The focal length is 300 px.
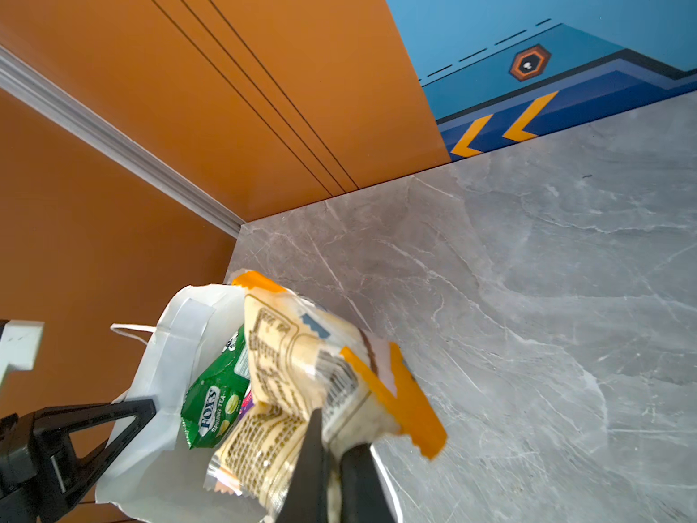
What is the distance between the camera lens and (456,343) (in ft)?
1.37

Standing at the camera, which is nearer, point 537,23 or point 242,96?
point 537,23

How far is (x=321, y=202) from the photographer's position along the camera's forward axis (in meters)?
0.70

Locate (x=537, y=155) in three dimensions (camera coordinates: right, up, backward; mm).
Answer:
(284, 152, -467)

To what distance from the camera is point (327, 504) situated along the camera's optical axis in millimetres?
70

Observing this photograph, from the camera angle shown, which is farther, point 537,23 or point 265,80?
point 265,80

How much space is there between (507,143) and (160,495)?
2.058 feet

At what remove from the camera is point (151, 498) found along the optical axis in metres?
0.26

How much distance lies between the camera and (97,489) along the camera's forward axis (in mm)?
236

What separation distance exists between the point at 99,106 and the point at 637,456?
36.68 inches

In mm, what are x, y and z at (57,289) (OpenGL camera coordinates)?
(-551, -49, -546)

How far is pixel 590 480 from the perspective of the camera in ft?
1.00

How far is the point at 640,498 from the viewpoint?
287mm

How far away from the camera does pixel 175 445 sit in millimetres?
289

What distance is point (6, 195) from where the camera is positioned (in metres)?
0.50

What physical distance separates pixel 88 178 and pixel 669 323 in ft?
3.06

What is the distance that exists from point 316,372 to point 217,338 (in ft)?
0.92

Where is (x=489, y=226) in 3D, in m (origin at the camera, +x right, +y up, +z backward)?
(0.209, 0.050, -0.461)

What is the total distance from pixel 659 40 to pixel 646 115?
81 mm

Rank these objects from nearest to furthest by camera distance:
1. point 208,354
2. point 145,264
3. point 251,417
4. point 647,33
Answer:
point 251,417 < point 208,354 < point 647,33 < point 145,264

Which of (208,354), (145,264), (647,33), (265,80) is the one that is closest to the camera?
(208,354)

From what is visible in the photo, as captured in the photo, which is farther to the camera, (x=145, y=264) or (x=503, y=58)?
(x=145, y=264)

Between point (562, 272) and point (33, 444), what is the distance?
0.53m
